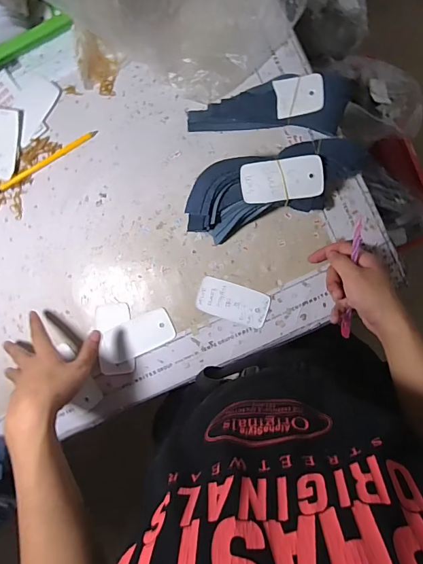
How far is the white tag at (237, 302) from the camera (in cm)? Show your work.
Edge pixels: (197, 291), (267, 314)
Real size ≈ 10.7 cm
Size in the image = √((267 − 197)² + (314 − 291)²) = 74 px
Focal length ≈ 380 px
Depth = focal length × real size ÷ size in the image = 380 × 10.7 ÷ 74 = 54.9 cm
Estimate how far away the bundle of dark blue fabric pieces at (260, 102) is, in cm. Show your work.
Edge pixels: (189, 111), (343, 115)
Real size ≈ 21.2 cm
Size in the image = √((343 − 189)² + (115 − 111)²) = 154 px
Depth = focal length × real size ÷ size in the image = 380 × 21.2 ÷ 154 = 52.3 cm
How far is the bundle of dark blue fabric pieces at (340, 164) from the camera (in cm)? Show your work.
Edge pixels: (186, 214), (366, 152)
Real size ≈ 26.1 cm
Size in the image = √((366 − 186)² + (214 − 152)²) = 190 px
Depth = focal length × real size ÷ size in the image = 380 × 26.1 ÷ 190 = 52.2 cm
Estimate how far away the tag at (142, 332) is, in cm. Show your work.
Edge pixels: (99, 354), (171, 321)
Real size ≈ 11.8 cm
Size in the image = √((171 − 99)² + (354 − 321)²) = 79 px
Depth = focal length × real size ÷ size in the image = 380 × 11.8 ÷ 79 = 56.8 cm
